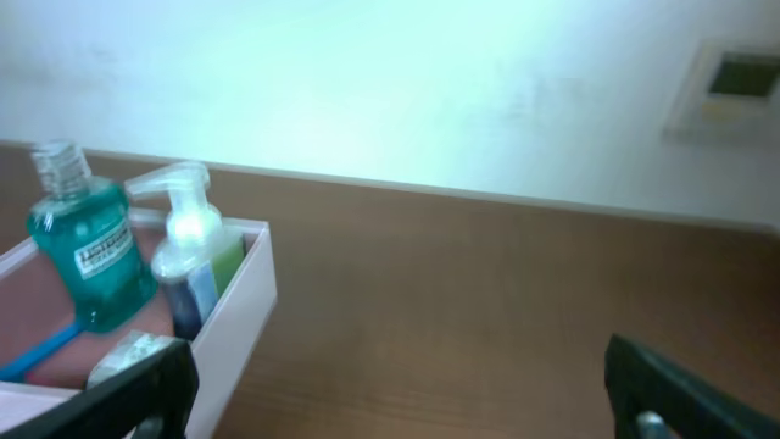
Operator: With 40 cm more along my pointing direction, would I still be short of the blue handle?
Robot: No.
Operator: By how much, and which way, is the blue handle off to the side of the gripper? Roughly is fine.
Robot: 31 cm to the left.
